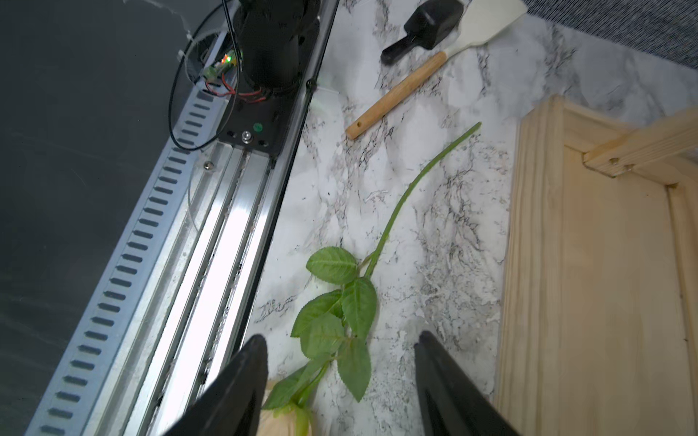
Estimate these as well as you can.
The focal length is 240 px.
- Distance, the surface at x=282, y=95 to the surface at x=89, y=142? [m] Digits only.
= 0.203
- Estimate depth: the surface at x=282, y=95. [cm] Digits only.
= 28.5
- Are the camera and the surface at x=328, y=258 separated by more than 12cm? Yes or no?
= Yes
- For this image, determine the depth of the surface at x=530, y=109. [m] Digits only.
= 0.347
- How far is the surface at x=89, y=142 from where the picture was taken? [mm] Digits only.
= 250
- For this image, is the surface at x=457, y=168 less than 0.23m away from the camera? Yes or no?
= No
